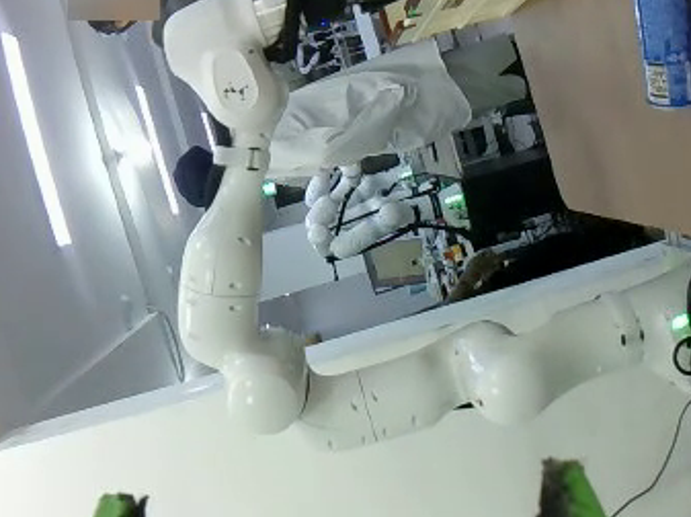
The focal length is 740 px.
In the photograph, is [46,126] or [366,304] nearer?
[46,126]

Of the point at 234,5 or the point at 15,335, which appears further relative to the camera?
the point at 15,335

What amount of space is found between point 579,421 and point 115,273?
9.858 ft

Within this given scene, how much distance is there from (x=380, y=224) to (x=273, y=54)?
235.2 cm

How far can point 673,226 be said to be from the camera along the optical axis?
78.5 cm

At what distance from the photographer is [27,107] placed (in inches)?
134.12

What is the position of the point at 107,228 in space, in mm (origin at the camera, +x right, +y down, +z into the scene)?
(-1388, -180, 4156)

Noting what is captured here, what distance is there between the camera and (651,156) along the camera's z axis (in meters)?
0.794

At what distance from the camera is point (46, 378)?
2940 mm

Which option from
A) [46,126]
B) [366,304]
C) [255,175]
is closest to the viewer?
[255,175]

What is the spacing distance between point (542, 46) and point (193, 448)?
146.6cm

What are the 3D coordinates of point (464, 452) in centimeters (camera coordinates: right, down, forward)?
(32.4, 52.7, 194.7)

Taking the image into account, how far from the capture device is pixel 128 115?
16.004 ft

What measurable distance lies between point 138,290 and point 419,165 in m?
1.971

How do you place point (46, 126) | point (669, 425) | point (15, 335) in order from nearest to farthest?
point (669, 425) < point (15, 335) < point (46, 126)

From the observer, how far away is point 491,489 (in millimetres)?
1957

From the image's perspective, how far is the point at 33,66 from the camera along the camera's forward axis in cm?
359.6

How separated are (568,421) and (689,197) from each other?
4.014 ft

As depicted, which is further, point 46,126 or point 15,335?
point 46,126

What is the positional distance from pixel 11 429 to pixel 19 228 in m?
0.956

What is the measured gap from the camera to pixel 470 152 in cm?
346.6

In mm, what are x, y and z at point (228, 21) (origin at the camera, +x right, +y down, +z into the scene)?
(-145, -295, 880)

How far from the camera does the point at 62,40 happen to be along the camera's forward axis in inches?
162.56
